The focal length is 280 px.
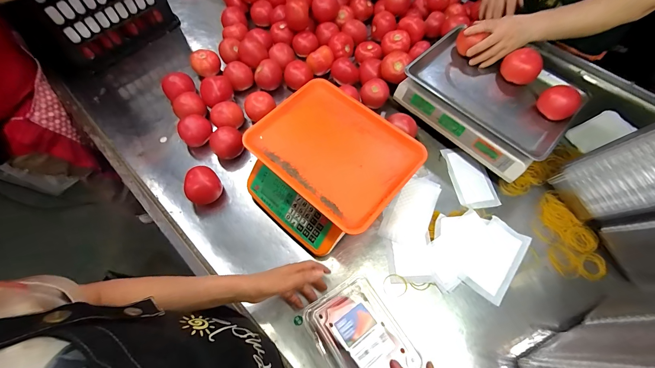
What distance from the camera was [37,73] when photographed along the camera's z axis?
71.9 centimetres

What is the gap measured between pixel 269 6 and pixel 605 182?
0.955 metres

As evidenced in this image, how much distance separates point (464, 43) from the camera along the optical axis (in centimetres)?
65.5

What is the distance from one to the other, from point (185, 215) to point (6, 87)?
0.477 m

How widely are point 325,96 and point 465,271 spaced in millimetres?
453

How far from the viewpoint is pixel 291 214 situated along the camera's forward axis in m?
0.556

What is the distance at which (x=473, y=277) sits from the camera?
54.2cm

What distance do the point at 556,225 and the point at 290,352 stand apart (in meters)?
0.606

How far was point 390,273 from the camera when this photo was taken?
555 mm

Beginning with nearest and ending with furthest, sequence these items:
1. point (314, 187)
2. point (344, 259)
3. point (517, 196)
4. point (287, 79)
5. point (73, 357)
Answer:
point (73, 357)
point (314, 187)
point (344, 259)
point (517, 196)
point (287, 79)

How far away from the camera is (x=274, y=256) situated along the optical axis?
57.3cm

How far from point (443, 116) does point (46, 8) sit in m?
0.962

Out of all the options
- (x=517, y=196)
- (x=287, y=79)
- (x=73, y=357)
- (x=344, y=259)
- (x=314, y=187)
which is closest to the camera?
(x=73, y=357)

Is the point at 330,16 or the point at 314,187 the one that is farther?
the point at 330,16

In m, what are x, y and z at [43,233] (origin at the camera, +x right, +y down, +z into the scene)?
(-1.429, 0.249, 1.396)

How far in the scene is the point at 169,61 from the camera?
36.19 inches

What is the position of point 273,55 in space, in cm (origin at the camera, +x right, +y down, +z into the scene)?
(-14.9, -35.2, 76.1)

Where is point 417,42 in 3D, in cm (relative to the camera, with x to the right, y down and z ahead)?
(25.1, -39.5, 77.1)

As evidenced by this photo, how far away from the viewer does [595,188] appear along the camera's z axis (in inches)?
20.85

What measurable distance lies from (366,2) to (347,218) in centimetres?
72.4

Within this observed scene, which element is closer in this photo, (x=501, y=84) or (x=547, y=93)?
(x=547, y=93)

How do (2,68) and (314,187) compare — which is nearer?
(314,187)

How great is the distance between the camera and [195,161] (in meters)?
0.682
